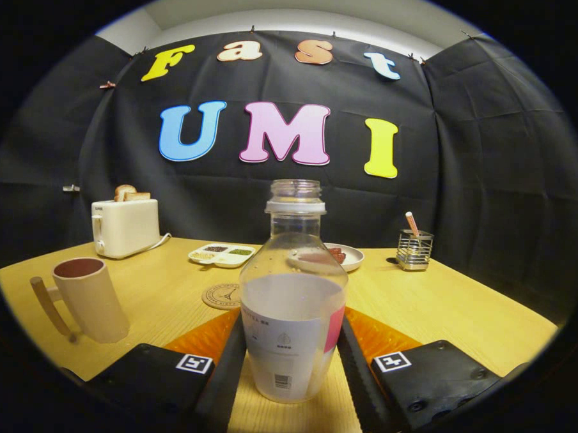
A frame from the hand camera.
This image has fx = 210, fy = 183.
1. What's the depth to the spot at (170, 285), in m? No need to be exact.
Estimated at 0.31 m.
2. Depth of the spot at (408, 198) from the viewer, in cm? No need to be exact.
Roughly 79 cm.
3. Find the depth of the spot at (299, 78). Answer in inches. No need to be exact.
The camera is 29 in from the spot at (299, 78).
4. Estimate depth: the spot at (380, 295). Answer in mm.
Depth: 328 mm.
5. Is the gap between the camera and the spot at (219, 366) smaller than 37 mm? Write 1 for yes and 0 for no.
0
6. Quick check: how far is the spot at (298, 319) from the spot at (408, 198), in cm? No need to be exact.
About 88 cm, straight-line.
